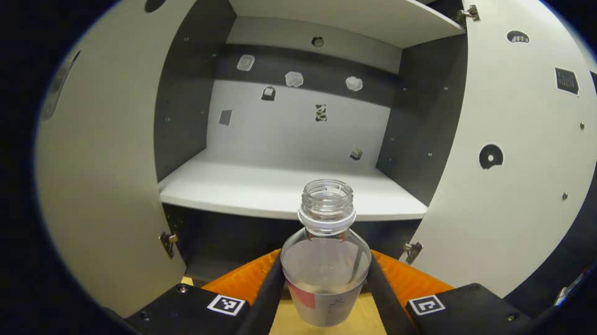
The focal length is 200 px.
Q1. depth from camera for pixel <390, 51>
[millimetres] No need to be exact.
A1. 441

Q2. Point to the cabinet, then give the depth in millimetres.
A2. <296, 185>, 362 millimetres

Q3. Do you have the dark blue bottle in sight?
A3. No

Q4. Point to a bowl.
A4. No bowl in view

Q5. Would pixel <344, 114> be more than 700 millimetres from the camera in this shot?
A5. No

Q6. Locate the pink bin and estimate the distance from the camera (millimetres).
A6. Not found

